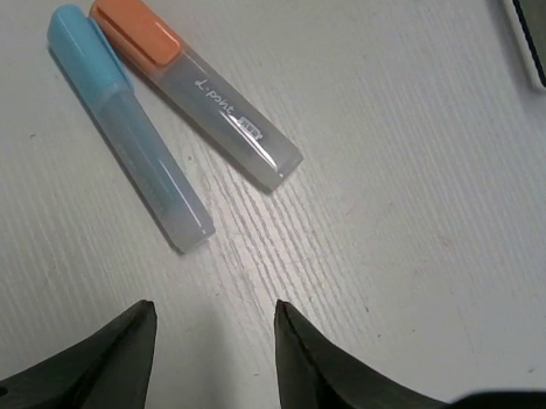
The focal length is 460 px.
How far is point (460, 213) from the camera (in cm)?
22.7
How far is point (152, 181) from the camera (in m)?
0.195
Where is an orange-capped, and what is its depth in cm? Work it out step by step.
Position in the image: (133, 28)
Endpoints: (117, 48), (153, 12)
Size in pixels = √((153 − 117)² + (48 − 12)²) = 51 px
Physical size ≈ 2.3 cm
Distance from the camera = focal length × physical size / size in pixels = 460 × 2.3 / 51 = 20.7 cm
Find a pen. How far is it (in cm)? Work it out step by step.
Position in the image: (84, 54)
Endpoints: (57, 10), (200, 242)
Size in pixels = √((200 − 57)² + (242 − 10)²) = 273 px
Physical size ≈ 11.7 cm
Distance from the camera = focal length × physical size / size in pixels = 460 × 11.7 / 273 = 19.7 cm
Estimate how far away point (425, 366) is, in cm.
21.9
